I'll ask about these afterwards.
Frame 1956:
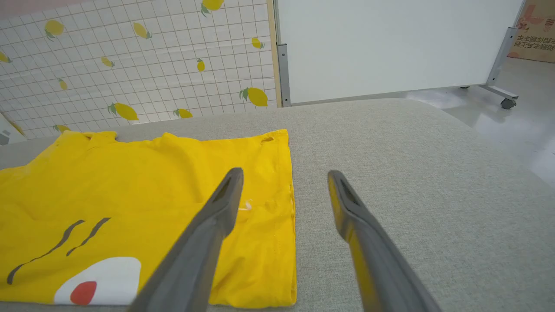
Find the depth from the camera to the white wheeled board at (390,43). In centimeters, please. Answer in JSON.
{"value_cm": 96.7}
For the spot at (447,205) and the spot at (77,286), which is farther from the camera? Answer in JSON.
{"value": "spot at (447,205)"}
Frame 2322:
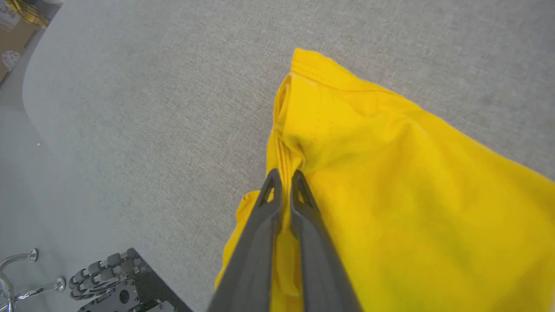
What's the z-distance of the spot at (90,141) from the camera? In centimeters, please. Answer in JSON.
{"value_cm": 21.6}
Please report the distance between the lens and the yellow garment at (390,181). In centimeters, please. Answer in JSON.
{"value_cm": 11.0}
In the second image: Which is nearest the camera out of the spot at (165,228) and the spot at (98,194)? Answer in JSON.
{"value": "spot at (165,228)"}
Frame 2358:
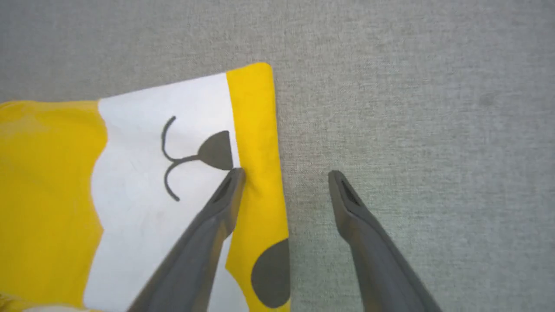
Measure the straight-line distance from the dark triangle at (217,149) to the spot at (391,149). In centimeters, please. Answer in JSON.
{"value_cm": 9.6}
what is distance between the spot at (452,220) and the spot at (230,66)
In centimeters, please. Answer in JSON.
{"value_cm": 14.5}
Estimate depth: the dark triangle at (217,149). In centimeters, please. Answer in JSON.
{"value_cm": 12.5}
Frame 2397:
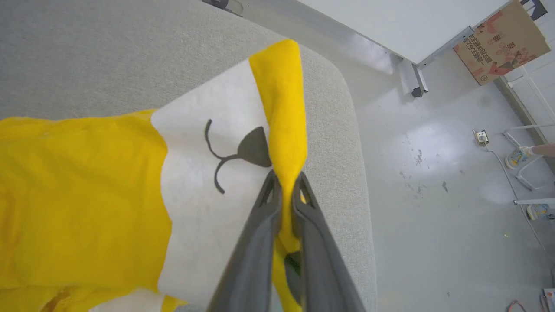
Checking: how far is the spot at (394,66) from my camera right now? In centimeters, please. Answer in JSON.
{"value_cm": 122.4}
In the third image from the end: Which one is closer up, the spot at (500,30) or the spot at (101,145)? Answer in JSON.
{"value": "spot at (500,30)"}
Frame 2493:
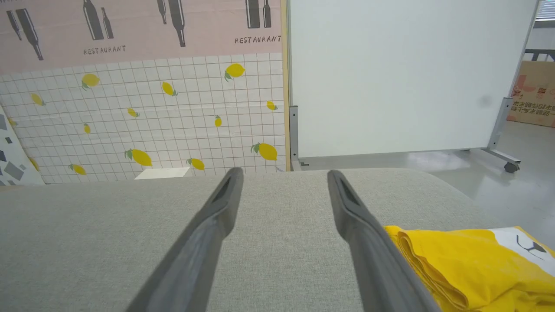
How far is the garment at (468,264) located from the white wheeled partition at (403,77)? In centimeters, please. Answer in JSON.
{"value_cm": 100.5}
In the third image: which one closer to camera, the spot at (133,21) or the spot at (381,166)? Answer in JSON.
{"value": "spot at (381,166)"}
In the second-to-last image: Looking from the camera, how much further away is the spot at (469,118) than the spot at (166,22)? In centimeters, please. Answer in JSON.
{"value_cm": 124.3}
